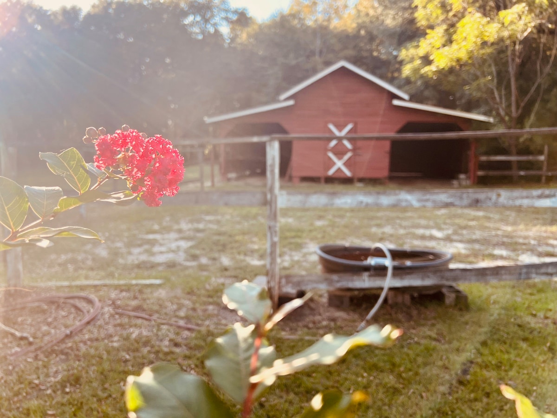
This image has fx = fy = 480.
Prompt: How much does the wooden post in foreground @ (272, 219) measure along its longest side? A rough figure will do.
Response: 132 cm

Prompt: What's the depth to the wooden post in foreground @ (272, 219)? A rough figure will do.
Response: 378 cm

